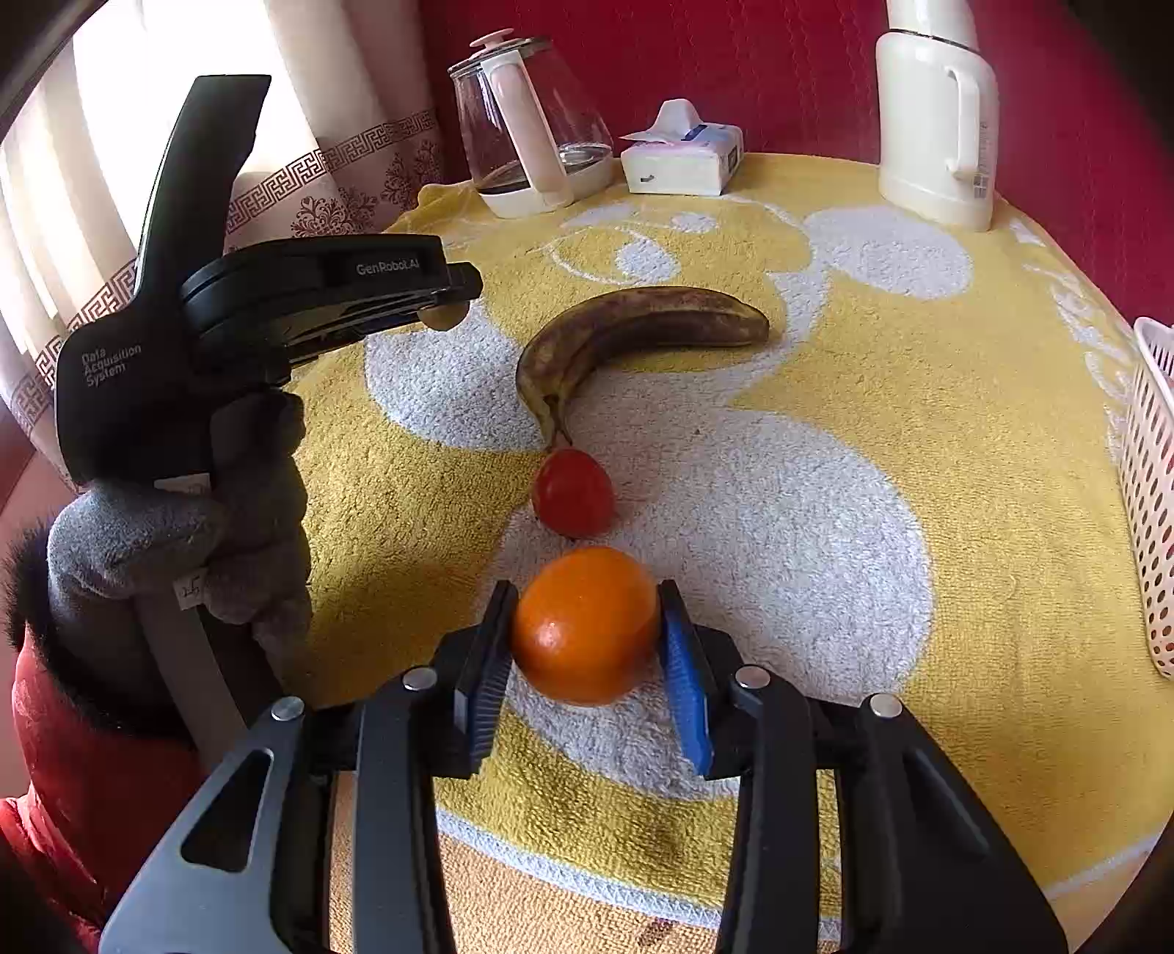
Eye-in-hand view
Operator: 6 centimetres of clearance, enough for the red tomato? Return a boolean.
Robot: True
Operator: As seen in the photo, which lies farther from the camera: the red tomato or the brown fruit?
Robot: The brown fruit.
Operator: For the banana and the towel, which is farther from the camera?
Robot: The banana.
